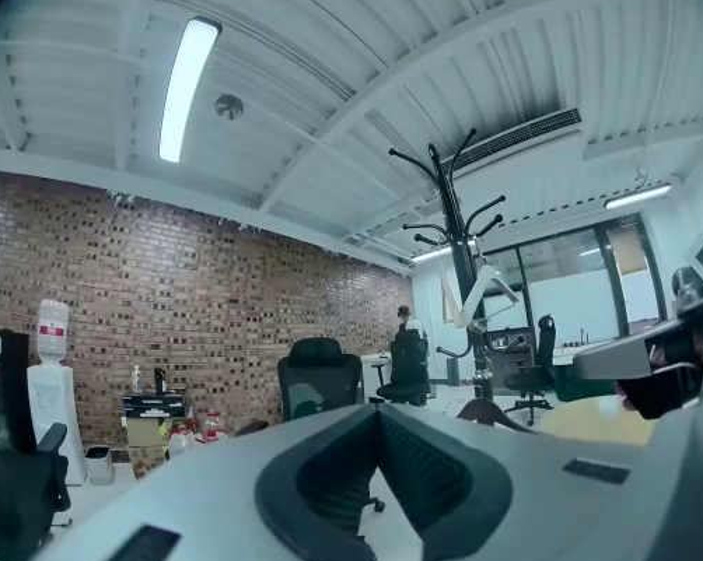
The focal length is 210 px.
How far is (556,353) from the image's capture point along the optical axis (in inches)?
123.34

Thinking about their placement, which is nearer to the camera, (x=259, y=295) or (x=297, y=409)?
(x=297, y=409)

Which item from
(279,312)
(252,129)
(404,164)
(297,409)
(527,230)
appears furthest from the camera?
(527,230)

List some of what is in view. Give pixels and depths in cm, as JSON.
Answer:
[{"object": "chair", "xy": [321, 378], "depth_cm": 149.9}]

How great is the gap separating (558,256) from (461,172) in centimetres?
397.5

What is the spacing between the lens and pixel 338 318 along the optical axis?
162.28 inches

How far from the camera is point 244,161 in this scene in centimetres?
257.7

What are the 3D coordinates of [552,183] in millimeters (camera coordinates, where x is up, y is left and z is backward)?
(1809, -3462, -2620)

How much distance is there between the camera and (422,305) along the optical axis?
631.2 cm

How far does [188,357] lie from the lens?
2250 millimetres

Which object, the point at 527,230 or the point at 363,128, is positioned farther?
the point at 527,230

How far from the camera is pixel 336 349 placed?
1.56 meters

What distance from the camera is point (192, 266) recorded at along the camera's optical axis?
8.277 feet

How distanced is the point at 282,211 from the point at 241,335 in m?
2.18

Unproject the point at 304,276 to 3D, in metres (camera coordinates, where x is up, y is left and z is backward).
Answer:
(0.079, 0.832, -3.770)

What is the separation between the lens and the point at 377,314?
5.05 meters

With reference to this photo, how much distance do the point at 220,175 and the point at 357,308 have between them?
3.48 metres

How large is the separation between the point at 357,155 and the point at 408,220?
1.86 metres
